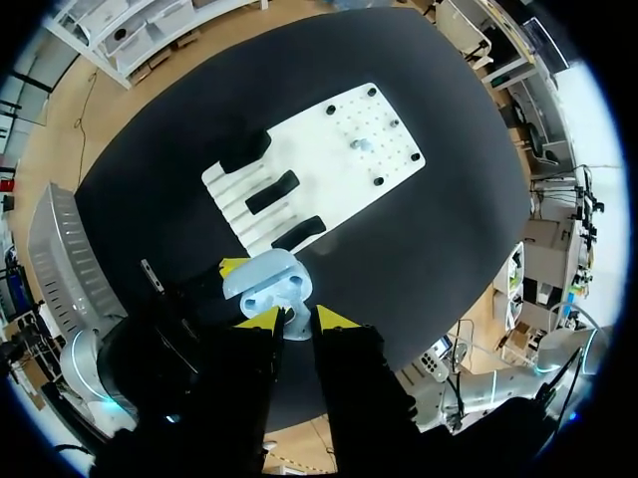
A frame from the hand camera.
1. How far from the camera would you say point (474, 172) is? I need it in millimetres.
304 mm
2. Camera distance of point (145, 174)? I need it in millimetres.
241 mm
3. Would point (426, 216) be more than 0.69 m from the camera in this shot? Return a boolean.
false
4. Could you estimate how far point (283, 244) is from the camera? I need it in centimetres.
24.6 cm
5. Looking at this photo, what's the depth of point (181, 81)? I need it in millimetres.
232 mm
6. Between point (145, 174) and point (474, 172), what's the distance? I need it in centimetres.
57.6 cm
